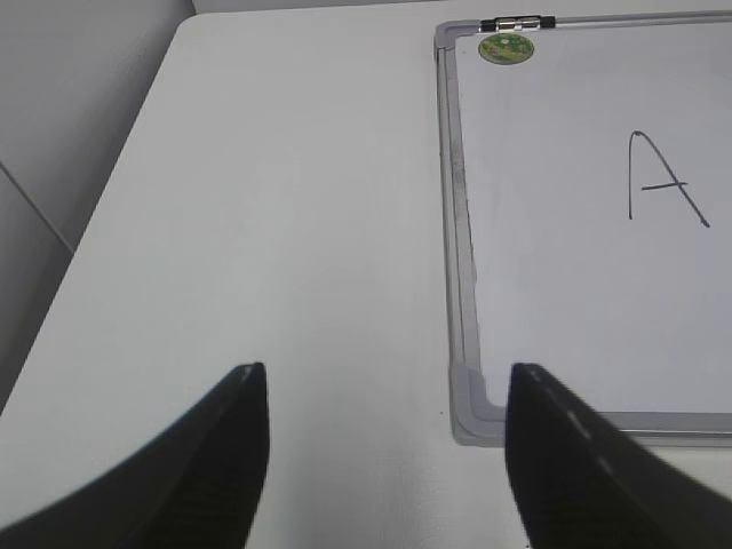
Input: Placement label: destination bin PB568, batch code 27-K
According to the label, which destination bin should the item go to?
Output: The item should go to bin PB568.
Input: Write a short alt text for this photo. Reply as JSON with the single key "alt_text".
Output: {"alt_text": "A whiteboard with a grey frame and a hand-drawn mark lying on a white table, with two dark gripper fingers at the bottom edge"}
Input: The point at (53, 435) or the point at (408, 520), farther from camera?
Output: the point at (53, 435)
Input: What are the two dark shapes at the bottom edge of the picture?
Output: the gripper's fingers
Input: I'd like the distance from the camera to the white table at (287, 229).
Output: roughly 449 millimetres
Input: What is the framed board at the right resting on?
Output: a white table
